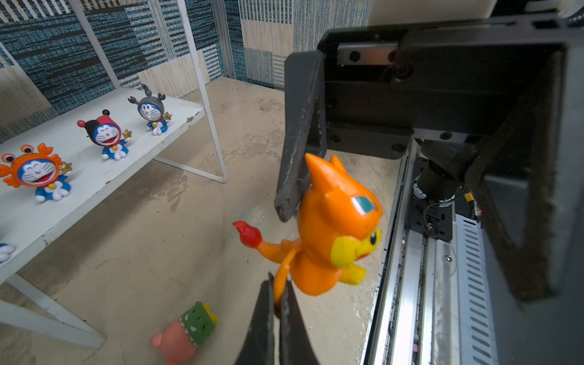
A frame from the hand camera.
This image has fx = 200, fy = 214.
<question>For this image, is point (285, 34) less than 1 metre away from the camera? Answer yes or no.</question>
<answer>yes</answer>
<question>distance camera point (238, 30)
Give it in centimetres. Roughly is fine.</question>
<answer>77</answer>
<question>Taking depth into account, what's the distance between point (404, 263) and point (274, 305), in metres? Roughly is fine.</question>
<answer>0.33</answer>
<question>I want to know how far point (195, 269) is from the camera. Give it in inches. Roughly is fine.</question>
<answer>13</answer>
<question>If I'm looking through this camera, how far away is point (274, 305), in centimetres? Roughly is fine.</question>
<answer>8</answer>
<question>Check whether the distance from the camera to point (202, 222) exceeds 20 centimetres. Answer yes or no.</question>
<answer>yes</answer>
